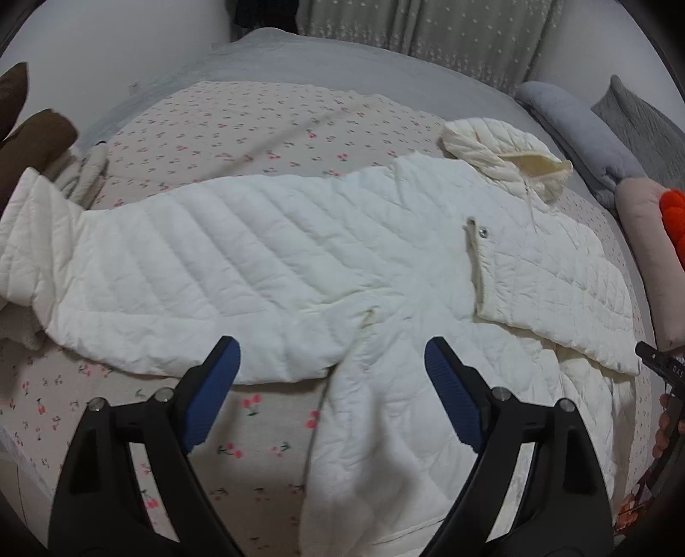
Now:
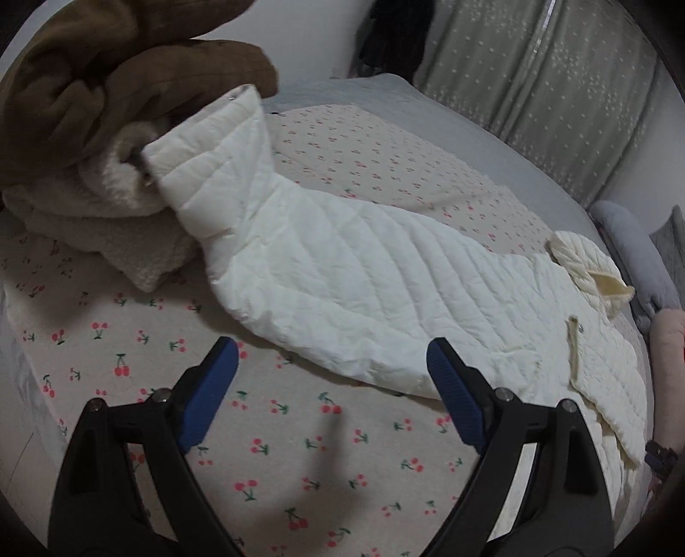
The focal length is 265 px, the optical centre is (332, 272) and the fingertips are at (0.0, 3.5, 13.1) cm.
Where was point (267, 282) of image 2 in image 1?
[83, 312]
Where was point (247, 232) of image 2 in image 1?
[63, 279]
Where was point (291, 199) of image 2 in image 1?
[98, 228]
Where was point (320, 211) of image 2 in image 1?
[115, 229]
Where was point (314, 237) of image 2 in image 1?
[107, 258]
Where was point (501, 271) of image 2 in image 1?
[330, 199]
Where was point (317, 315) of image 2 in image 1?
[111, 328]
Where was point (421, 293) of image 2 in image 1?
[202, 269]
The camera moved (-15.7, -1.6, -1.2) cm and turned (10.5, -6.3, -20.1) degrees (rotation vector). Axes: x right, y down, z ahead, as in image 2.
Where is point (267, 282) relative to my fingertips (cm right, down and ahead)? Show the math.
In image 1: (83, 312)
Lens distortion: too large to triangulate
Depth ≈ 17.4 cm
Right of the camera = (x - centre x) × depth / focal length = (267 - 332) × 17.4 / 265 = -4.3 cm
Down from the camera = (y - centre y) × depth / focal length = (282 - 272) × 17.4 / 265 = 0.7 cm
From the fingertips = (right, down, depth) - fingertips = (-4.3, 0.7, 17.4) - (0.0, 3.5, 13.1) = (-4.3, -2.8, 4.3) cm
Between the fingers? no
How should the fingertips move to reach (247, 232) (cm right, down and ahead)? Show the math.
In image 1: (63, 279)
Lens distortion: too large to triangulate
Depth ≈ 17.7 cm
Right of the camera ≈ -5.9 cm
Down from the camera ≈ -2.8 cm
From the fingertips = (right, down, depth) - fingertips = (-5.9, -2.8, 17.7) - (0.0, 3.5, 13.1) = (-5.9, -6.3, 4.6) cm
Between the fingers? no
